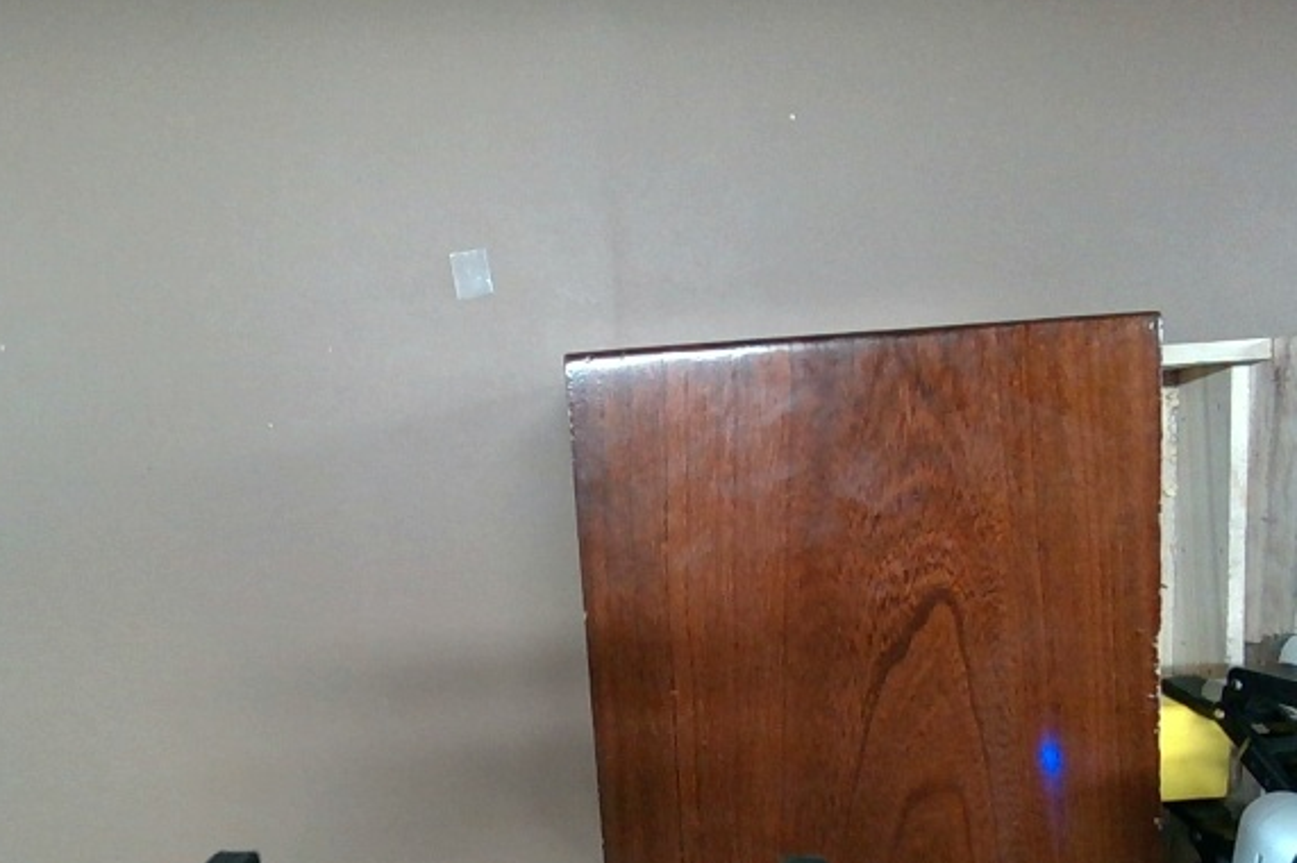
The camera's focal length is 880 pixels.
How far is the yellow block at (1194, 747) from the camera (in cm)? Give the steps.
Physical size: about 4.5 cm
Endpoints: (1194, 711), (1194, 798)
Size in pixels = 798 - 711 = 87 px
Depth = focal length * physical size / size in pixels = 880 * 4.5 / 87 = 45.5 cm
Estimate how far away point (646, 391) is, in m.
0.377
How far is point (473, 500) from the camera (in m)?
0.591
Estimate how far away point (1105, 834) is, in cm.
40.2
